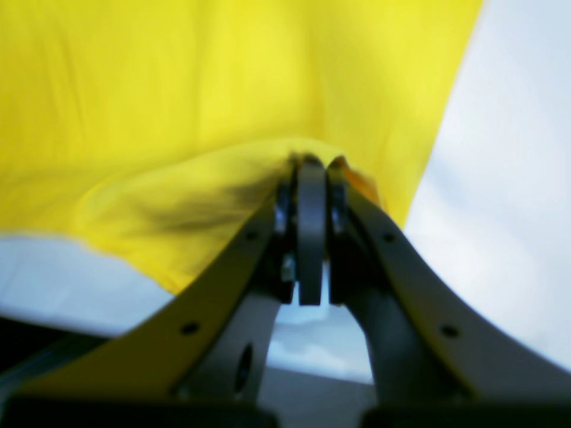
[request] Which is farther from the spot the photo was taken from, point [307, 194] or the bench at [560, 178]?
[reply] The bench at [560, 178]
